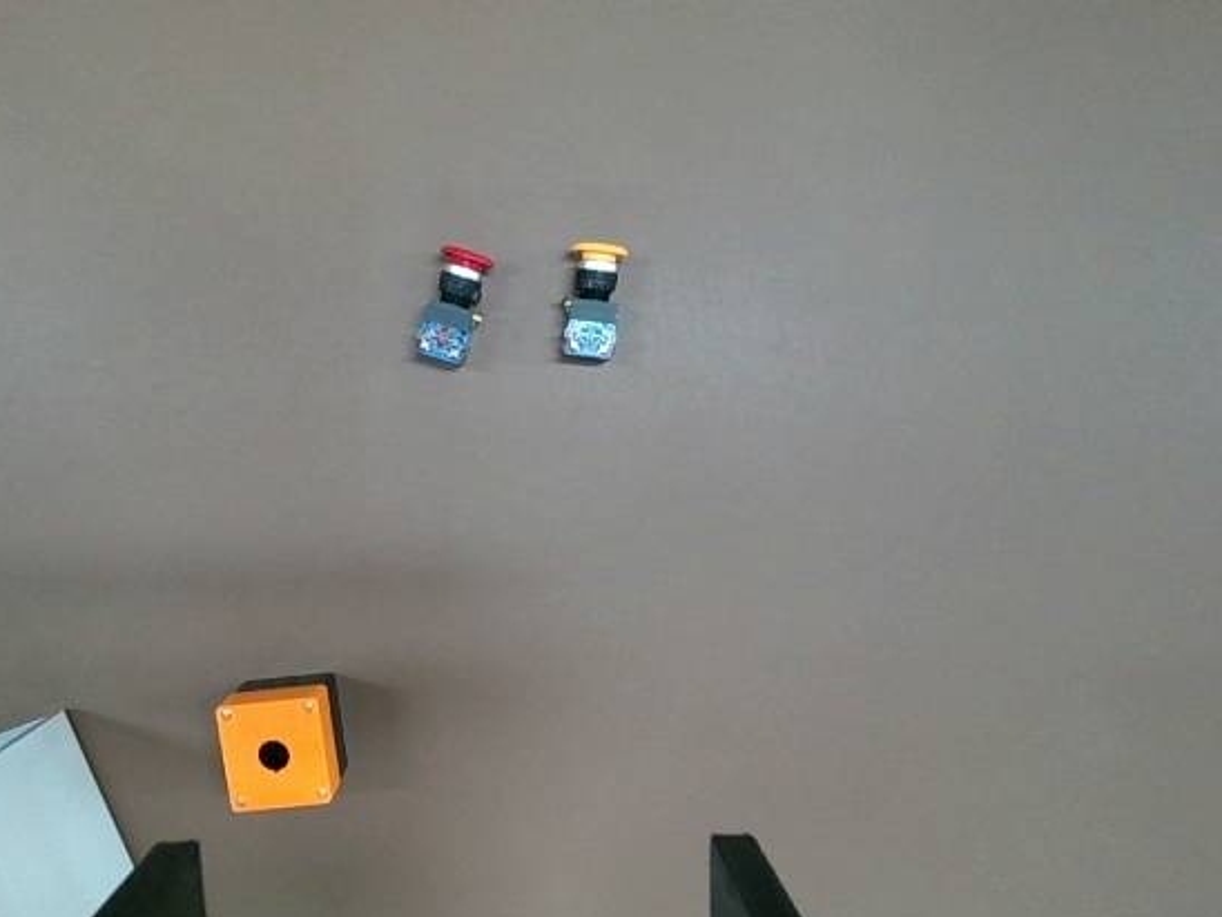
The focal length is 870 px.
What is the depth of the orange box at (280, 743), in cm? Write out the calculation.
True size ≈ 8.5 cm
Endpoints: (221, 751), (342, 735)
Apparent size = √((342 - 221)² + (751 - 735)²) = 122 px
Distance from the camera = focal length · true size / apparent size = 870 · 8.5 / 122 = 60.6 cm
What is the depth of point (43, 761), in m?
0.610
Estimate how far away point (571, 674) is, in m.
0.657
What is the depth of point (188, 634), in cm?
65.3
